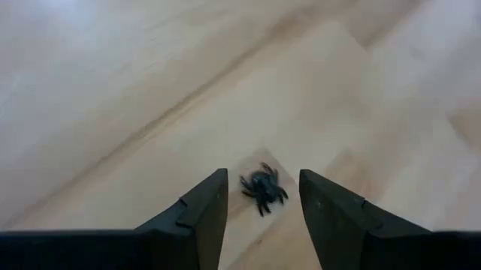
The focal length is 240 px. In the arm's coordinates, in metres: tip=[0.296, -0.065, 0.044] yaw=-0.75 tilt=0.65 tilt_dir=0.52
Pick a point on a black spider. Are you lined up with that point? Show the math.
Black spider: at (263, 190)
Where the gripper would land, going straight down: (241, 187)
Gap right in the picture ≈ 0.015 m
Gap up in the picture ≈ -0.001 m
Picture right, in the arm's axes = (cos(yaw), sin(yaw)) = (cos(-0.75), sin(-0.75)) = (0.732, -0.682)
Picture up, in the arm's axes = (-sin(yaw), cos(yaw)) = (0.682, 0.732)
Move = gap right · picture right + gap up · picture up = 0.015 · (0.732, -0.682) + (-0.001) · (0.682, 0.732) = (0.010, -0.011) m
New position = tip + move = (0.296, -0.065) + (0.010, -0.011) = (0.306, -0.076) m
Distance to move = √(0.010² + (-0.011)²) = 0.015 m
Lined up (within 0.02 m)? 0.015 < 0.02, so yes
